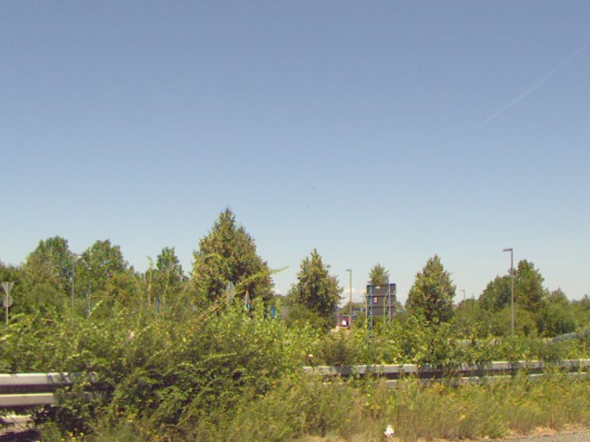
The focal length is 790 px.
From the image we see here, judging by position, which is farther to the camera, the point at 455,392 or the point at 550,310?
the point at 550,310

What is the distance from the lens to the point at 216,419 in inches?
298

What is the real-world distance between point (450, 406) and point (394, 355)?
0.92 meters

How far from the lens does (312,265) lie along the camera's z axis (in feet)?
189

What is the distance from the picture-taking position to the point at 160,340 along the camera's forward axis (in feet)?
27.3

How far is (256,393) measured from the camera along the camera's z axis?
8206 millimetres

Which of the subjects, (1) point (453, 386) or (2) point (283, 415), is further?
(1) point (453, 386)

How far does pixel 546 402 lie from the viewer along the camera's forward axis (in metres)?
10.1

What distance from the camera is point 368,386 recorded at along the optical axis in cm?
941

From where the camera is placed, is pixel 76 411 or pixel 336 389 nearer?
pixel 76 411

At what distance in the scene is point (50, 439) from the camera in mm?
7686

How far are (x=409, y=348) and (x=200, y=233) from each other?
45.0 metres

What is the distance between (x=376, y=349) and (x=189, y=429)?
10.9 feet

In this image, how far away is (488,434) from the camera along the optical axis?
9.03m

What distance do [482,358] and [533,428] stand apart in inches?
67.6

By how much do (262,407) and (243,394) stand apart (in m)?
0.37

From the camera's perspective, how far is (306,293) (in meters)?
59.3

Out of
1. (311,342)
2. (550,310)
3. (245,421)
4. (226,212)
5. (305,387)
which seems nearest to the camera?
(245,421)

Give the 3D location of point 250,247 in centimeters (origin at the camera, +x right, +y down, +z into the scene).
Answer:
(-312, 174, 5413)

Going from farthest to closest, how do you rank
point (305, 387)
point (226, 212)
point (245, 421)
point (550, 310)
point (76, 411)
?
point (550, 310) > point (226, 212) > point (305, 387) > point (76, 411) > point (245, 421)

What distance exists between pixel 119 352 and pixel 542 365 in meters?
6.48

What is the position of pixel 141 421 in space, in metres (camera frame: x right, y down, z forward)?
(-1.53, 1.91, 7.65)

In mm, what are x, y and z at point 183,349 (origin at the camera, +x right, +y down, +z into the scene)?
(-1192, 1308, 8284)
